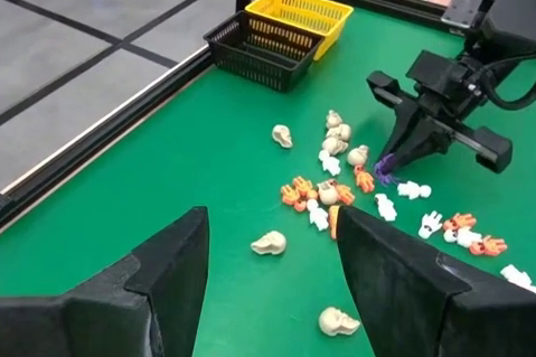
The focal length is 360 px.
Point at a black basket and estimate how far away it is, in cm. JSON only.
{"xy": [279, 52], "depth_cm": 59.6}
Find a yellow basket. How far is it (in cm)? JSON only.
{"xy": [304, 11], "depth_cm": 63.3}
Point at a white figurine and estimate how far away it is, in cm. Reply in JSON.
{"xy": [337, 323], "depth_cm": 30.8}
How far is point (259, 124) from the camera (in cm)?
48.6
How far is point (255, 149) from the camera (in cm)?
45.7
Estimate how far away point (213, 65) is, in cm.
57.2
